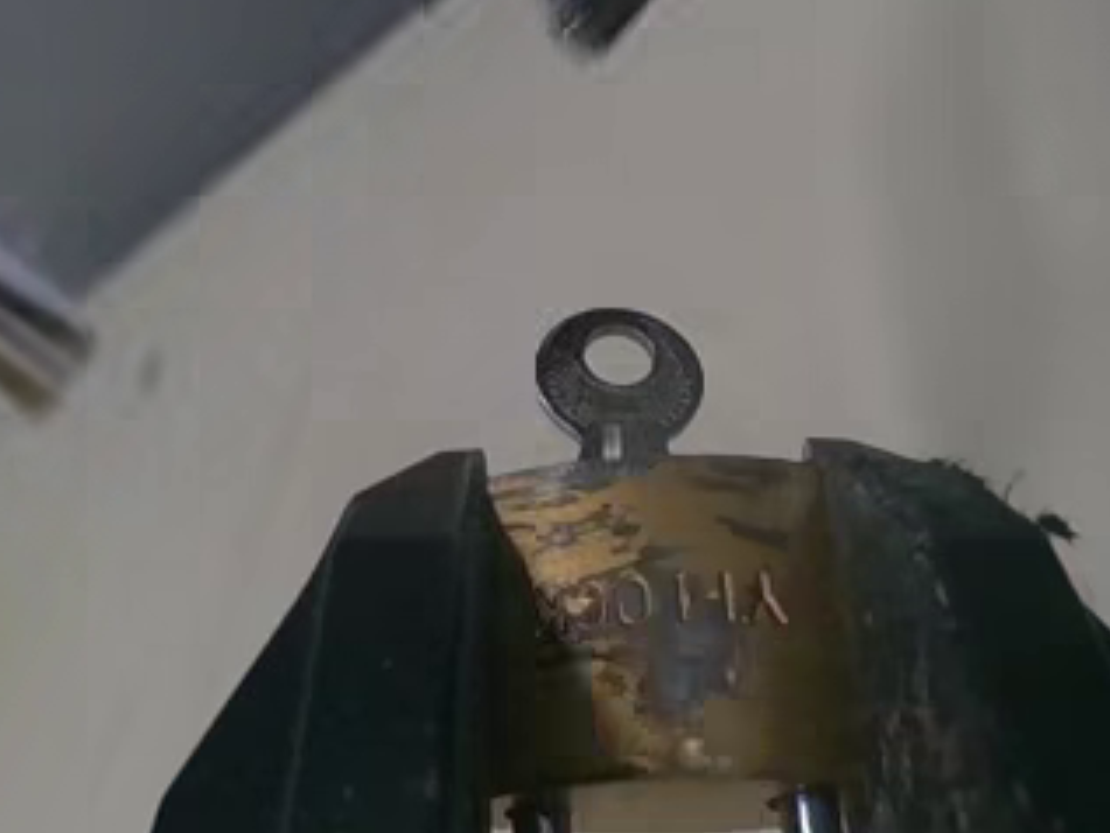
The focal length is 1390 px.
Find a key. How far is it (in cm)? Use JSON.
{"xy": [614, 379], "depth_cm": 11.7}
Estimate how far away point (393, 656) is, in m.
0.071
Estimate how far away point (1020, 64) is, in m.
0.277
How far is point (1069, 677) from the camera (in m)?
0.067
